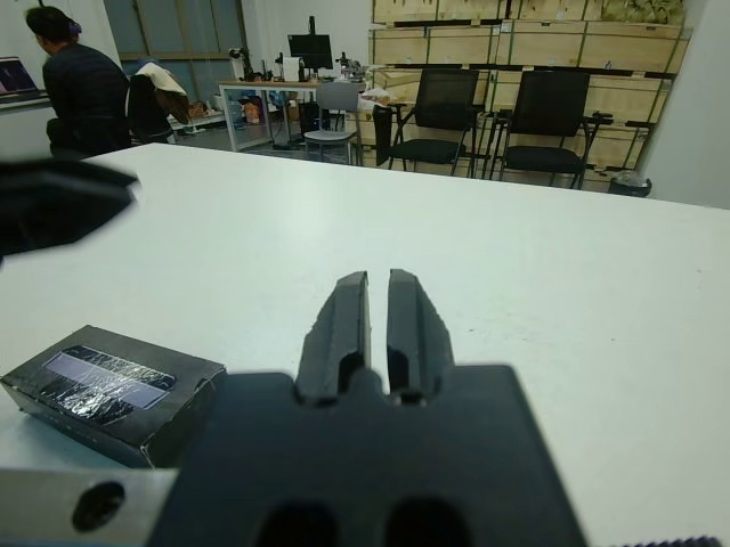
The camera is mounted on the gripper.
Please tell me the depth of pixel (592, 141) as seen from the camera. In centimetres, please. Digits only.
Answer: 228.8
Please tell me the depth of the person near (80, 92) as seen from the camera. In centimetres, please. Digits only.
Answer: 172.4
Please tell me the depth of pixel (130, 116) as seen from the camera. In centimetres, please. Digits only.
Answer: 200.1
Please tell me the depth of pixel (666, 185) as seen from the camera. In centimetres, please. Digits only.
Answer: 214.3
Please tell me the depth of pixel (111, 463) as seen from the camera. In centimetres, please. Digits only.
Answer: 16.7
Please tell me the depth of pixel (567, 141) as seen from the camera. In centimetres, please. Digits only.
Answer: 238.9
